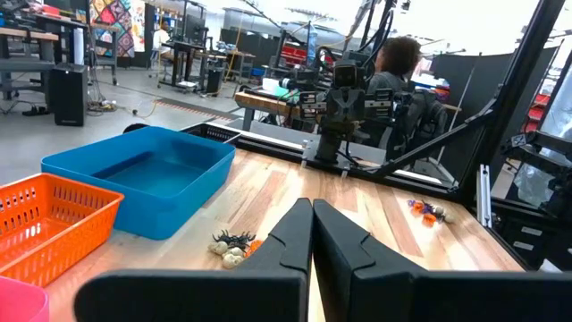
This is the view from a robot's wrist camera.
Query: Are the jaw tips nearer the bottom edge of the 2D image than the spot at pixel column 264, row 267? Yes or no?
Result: No.
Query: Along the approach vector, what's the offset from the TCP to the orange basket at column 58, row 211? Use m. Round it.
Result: 0.23 m more.
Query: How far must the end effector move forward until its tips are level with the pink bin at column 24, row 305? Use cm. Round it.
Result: About 6 cm, forward only.
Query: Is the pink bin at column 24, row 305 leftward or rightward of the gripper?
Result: The pink bin at column 24, row 305? left.
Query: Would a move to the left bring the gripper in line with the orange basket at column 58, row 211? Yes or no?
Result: Yes.
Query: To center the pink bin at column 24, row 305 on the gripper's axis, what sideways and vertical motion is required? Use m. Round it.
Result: In the gripper's frame, pointing the fingers straight at the pink bin at column 24, row 305 calls for a shift of 0.19 m to the left and 0.10 m down.
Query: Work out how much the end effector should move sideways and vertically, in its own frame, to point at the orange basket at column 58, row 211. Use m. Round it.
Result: It's 0.31 m to the left and 0.13 m down in the gripper's frame.
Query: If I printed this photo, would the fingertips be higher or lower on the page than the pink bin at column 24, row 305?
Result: The fingertips are higher in the photo.
